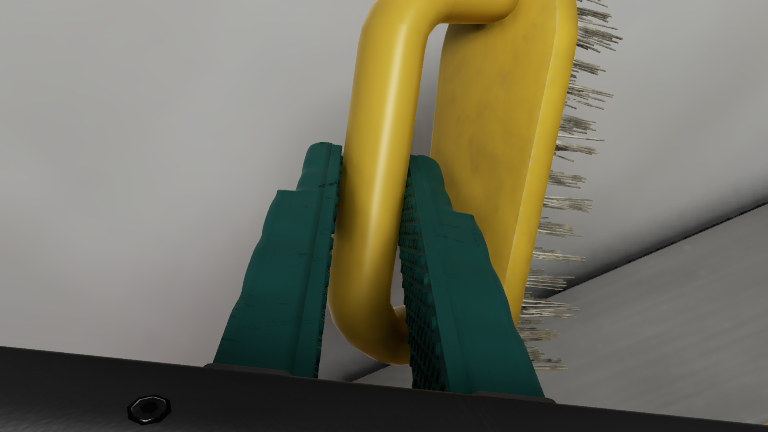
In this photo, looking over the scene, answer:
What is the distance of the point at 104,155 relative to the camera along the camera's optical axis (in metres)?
0.39

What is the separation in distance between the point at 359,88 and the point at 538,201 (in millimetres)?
68

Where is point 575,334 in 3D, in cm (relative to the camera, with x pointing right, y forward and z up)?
(17.1, 54.0, -10.6)

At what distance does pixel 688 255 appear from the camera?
0.55 m

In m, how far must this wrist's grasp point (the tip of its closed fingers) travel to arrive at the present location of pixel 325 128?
0.21

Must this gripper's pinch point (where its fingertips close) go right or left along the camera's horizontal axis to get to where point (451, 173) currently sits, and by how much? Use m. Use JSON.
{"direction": "right", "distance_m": 0.030}

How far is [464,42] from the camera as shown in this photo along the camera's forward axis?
0.733ft

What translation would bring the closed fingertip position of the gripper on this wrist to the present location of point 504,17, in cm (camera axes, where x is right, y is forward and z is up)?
(4.6, -0.3, 5.6)

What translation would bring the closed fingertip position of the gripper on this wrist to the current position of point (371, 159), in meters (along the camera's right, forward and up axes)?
(0.001, -0.025, 0.005)

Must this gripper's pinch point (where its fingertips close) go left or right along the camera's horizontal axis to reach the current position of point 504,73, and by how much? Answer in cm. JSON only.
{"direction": "right", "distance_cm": 4.5}

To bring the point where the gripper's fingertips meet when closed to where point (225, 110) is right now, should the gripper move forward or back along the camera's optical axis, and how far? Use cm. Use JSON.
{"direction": "forward", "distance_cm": 17.6}

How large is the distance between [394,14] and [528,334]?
0.385 ft

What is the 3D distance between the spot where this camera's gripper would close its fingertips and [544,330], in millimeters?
83

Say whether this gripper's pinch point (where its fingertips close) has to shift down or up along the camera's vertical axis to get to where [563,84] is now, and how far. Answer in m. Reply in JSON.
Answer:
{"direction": "up", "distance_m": 0.030}

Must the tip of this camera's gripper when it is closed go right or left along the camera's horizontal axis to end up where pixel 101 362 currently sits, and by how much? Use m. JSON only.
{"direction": "left", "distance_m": 0.030}

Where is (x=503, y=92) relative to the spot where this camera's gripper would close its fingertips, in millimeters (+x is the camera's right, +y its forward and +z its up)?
(45, -5, 30)

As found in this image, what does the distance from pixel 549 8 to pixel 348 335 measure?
121mm

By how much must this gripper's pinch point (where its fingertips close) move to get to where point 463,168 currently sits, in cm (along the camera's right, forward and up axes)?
(3.3, 1.0, 0.5)

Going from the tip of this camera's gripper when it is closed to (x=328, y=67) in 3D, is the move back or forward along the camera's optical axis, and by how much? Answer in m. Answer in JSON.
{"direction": "forward", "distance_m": 0.171}

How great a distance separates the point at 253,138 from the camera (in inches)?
15.82
